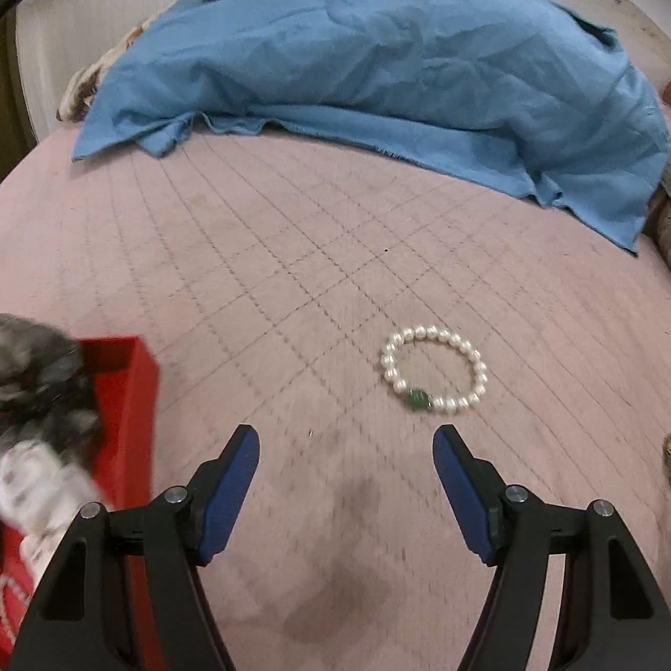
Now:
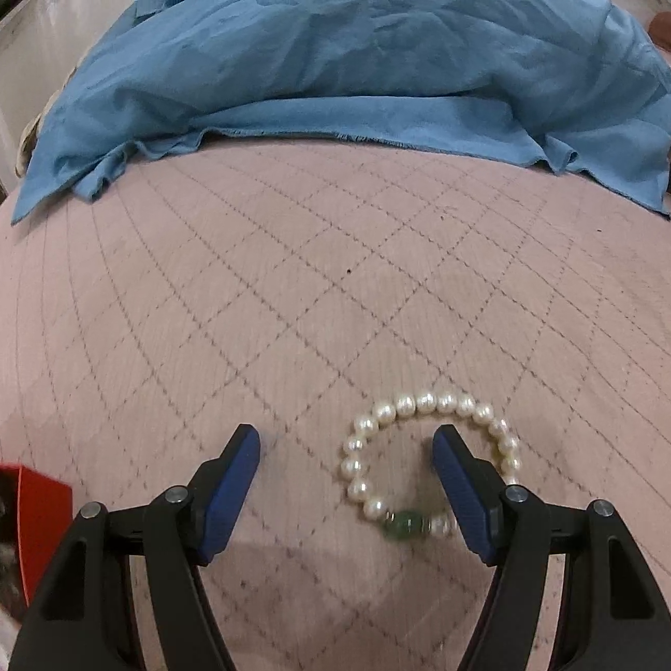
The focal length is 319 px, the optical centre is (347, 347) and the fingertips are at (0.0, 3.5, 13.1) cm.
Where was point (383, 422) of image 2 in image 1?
[407, 339]
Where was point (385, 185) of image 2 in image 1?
[412, 196]
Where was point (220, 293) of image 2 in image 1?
[298, 249]
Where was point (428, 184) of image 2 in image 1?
[443, 201]
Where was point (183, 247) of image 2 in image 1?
[262, 212]
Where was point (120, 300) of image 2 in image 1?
[209, 239]
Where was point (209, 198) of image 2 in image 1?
[277, 178]
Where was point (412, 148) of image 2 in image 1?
[432, 170]
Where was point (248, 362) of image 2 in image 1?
[321, 294]
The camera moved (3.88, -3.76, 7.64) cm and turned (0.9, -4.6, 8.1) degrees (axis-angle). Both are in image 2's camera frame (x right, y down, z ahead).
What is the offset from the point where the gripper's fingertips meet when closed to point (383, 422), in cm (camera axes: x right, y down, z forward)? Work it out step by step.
Match in image 1: (407, 339)
Lens distortion: small
With the camera's turn undone = (407, 339) rotated by (-0.9, 4.6, -8.1) degrees = (432, 334)
Parallax in y = 334 - 422 = -88 px
Pixels from centre = 334 - 347 = -13 px
Depth = (focal length × move down - pixels from centre × move ahead) / parallax = (319 × (-3.76) - (-13) × 7.64) / (-88) = (-1199.44 - (-99.32)) / (-88) = -1100.12 / (-88) = 12.5 cm
Right of the camera = (x - centre x) × depth / focal length = (383 - 347) × 12.5 / 319 = 1.4 cm
Down from the camera = (y - centre y) × depth / focal length = (422 - 347) × 12.5 / 319 = 2.9 cm
Offset = (right, down, depth) - fingertips = (1.4, 2.9, 12.5) - (0.0, 3.5, 13.1) = (1.4, -0.6, -0.6) cm
Between the fingers? yes
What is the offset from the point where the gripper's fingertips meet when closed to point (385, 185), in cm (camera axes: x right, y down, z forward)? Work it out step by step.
Match in image 1: (412, 196)
Lens distortion: too large to triangulate
Estimated depth ≈ 21.5 cm
Right of the camera ≈ 2.9 cm
Down from the camera ≈ -12.1 cm
Offset = (right, down, depth) - fingertips = (2.9, -12.1, 21.5) - (0.0, 3.5, 13.1) = (2.9, -15.6, 8.4) cm
Between the fingers? no
